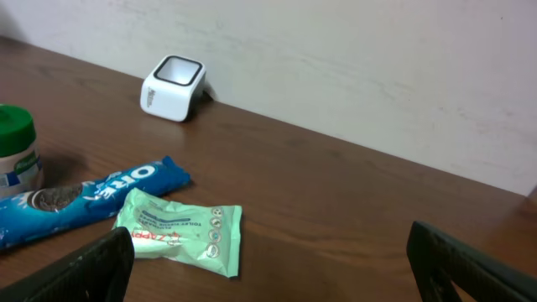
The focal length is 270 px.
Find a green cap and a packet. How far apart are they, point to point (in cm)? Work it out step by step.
Green cap: pixel (18, 130), depth ≈ 24.6 cm
Packet: pixel (189, 234), depth ≈ 25.8 cm
Difference in the image plane ≈ 18.2 cm
Depth difference = 25.8 − 24.6 = 1.2 cm
Distance = √(difference in the image plane² + depth difference²) = √(18.2² + 1.2²) = 18.2 cm
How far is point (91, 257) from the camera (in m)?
0.074
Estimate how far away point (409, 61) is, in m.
0.521
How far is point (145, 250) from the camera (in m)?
0.243
